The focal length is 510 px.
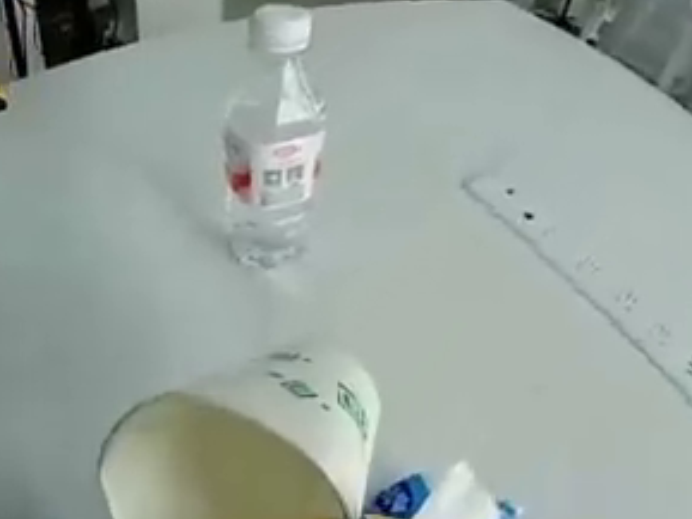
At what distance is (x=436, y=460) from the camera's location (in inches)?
10.82

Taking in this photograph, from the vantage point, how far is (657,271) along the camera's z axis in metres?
0.420

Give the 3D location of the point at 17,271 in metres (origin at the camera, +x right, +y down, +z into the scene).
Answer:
(-0.247, 0.005, 0.325)

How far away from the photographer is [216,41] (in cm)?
62.4

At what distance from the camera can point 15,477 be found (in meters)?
0.226

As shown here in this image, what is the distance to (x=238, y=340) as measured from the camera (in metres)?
0.314

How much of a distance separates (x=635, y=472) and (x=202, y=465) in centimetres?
29.6

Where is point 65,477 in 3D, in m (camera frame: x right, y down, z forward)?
(-0.158, 0.120, 0.234)

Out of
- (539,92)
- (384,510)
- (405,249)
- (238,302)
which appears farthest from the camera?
(539,92)

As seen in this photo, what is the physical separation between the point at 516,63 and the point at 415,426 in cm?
62.2

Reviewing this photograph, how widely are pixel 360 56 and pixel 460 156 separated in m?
0.237

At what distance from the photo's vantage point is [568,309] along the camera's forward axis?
0.370m

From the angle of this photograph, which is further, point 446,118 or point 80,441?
point 446,118

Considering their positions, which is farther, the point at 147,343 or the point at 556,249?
the point at 556,249

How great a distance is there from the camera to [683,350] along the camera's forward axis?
35.8cm

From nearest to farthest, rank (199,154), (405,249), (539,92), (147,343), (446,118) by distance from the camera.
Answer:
(147,343) < (405,249) < (199,154) < (446,118) < (539,92)

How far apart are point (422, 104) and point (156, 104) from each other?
0.294m

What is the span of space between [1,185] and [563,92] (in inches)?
28.18

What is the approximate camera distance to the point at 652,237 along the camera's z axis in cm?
45.5

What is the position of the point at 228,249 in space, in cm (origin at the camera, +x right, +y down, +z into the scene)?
(-8.6, -0.8, 36.7)

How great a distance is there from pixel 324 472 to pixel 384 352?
0.218 meters

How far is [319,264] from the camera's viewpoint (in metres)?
0.369

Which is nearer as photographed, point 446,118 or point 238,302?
point 238,302
